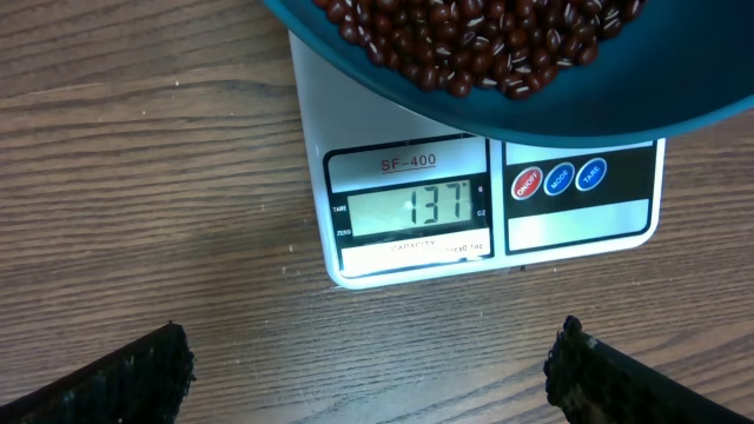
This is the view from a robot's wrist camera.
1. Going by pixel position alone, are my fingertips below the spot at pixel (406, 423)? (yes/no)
No.
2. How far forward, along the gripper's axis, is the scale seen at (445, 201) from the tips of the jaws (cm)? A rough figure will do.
Around 8 centimeters.
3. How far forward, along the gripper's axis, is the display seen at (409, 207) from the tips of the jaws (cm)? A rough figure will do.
Around 8 centimeters.
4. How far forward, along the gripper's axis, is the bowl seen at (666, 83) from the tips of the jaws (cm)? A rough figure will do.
Around 4 centimeters.
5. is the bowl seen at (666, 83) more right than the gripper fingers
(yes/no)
Yes.
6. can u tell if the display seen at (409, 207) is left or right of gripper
Right.
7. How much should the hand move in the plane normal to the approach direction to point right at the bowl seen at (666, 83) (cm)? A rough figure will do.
You'd move 8 centimeters right and 6 centimeters up.
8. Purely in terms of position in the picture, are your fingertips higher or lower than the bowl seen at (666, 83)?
The fingertips are lower in the picture.
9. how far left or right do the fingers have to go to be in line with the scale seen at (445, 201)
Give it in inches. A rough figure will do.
1 inch to the right.
